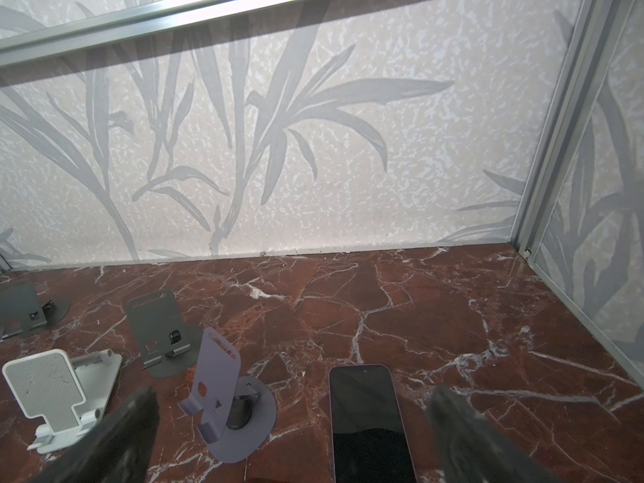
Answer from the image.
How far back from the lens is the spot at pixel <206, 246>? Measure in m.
It's about 0.587 meters away.

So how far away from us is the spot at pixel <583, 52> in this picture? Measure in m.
I'd say 0.391 meters.

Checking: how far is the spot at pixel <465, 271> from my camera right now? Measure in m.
About 0.465 meters from the camera.

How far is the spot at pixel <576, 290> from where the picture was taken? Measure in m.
The camera is 0.459 meters from the spot at pixel <576, 290>.

